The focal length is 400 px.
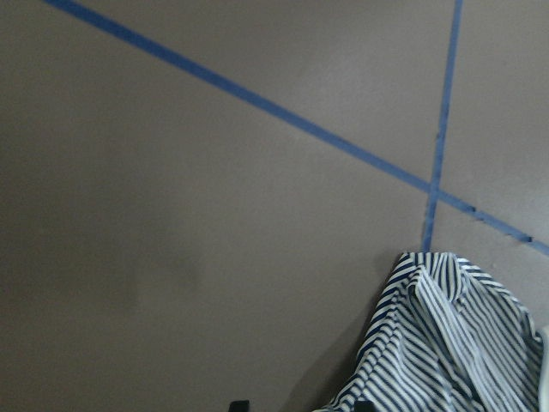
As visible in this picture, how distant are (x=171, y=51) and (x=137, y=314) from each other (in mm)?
169

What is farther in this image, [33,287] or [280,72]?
[280,72]

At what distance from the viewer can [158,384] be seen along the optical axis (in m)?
0.227

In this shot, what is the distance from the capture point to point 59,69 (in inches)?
9.26

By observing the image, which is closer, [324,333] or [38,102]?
[38,102]

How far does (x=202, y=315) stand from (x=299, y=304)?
6.8 cm

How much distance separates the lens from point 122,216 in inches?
9.25

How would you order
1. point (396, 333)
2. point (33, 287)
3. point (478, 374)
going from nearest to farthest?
1. point (33, 287)
2. point (396, 333)
3. point (478, 374)

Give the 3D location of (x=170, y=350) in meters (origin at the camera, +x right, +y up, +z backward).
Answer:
(-0.061, -0.083, -0.233)

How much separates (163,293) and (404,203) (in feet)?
0.657

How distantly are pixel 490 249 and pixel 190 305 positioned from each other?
0.886 ft

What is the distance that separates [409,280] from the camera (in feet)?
1.001

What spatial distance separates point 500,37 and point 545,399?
357 millimetres

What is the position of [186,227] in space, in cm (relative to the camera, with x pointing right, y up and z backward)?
(-5.5, -1.2, -24.9)

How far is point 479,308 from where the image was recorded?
335mm

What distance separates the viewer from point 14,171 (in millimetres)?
217

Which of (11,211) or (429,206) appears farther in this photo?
(429,206)

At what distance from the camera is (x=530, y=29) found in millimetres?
453

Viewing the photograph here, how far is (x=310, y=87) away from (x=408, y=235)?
0.141 metres

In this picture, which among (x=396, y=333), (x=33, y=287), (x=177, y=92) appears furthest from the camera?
(x=396, y=333)

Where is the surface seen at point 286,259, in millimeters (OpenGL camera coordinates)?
(8, -35, -273)

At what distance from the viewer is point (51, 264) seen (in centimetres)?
21.6

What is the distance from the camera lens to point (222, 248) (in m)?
0.256
